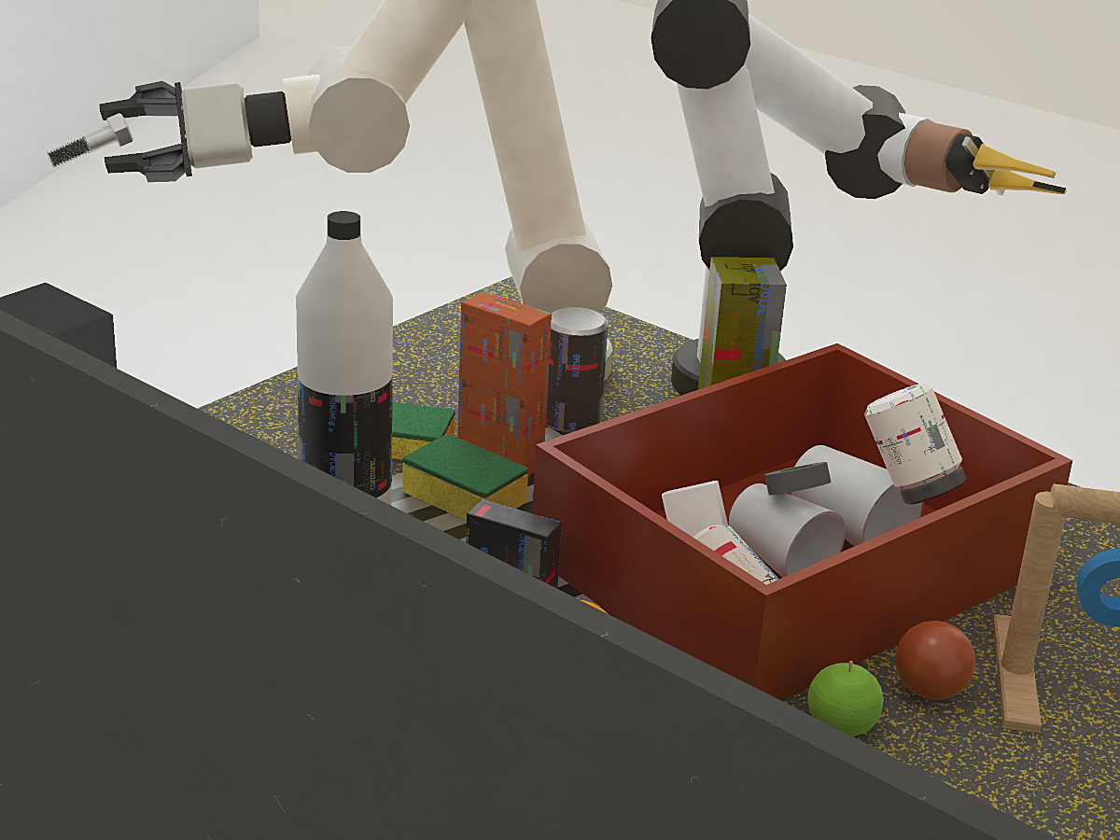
The cup at pixel x=781, y=526 appears at a camera distance of 5.3 ft.
Between the sponge at pixel x=462, y=476 and point x=1115, y=565, the one closer to the camera is point x=1115, y=565.
The distance from the camera to the jar at pixel x=916, y=443 comes out to 5.2 ft.
The distance between the lens and point x=559, y=450 is 5.3 ft.
